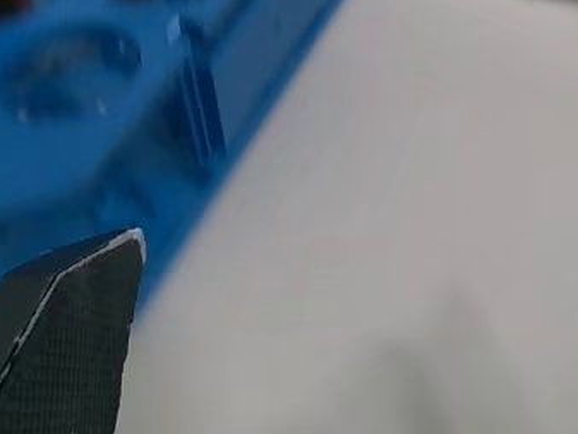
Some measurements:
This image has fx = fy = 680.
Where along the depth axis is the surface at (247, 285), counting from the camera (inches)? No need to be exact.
6 inches
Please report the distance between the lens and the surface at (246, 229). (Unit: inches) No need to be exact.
6 inches
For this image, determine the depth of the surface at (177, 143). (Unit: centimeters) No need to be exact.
17 centimeters
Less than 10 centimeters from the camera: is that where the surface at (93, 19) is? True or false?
False
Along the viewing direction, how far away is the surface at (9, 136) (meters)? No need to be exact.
0.12 meters
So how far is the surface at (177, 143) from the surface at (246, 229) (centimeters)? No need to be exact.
3 centimeters
